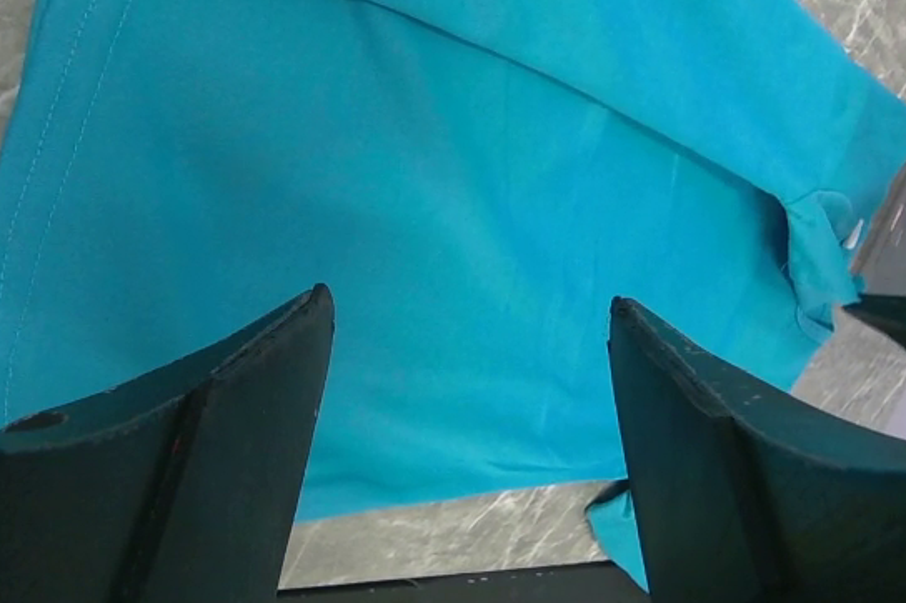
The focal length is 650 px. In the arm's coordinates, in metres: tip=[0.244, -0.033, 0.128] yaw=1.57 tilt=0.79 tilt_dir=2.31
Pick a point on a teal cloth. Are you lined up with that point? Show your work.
Teal cloth: pixel (432, 127)
Going straight down, the gripper lands at: (286, 180)
Offset right in the picture ≈ 0.061 m
Offset up in the picture ≈ 0.013 m
Picture right, in the arm's axes = (cos(yaw), sin(yaw)) = (cos(1.57), sin(1.57)) = (0.001, 1.000)
Picture up, in the arm's axes = (-sin(yaw), cos(yaw)) = (-1.000, 0.001)
Move = offset right × picture right + offset up × picture up = 0.061 × (0.001, 1.000) + 0.013 × (-1.000, 0.001) = (-0.013, 0.061) m
Goal = tip + move = (0.244, -0.033) + (-0.013, 0.061) = (0.231, 0.028) m
Distance to move = √((-0.013)² + 0.061²) = 0.062 m
Lined up (within 0.02 m)? 0.062 ≥ 0.02, so no
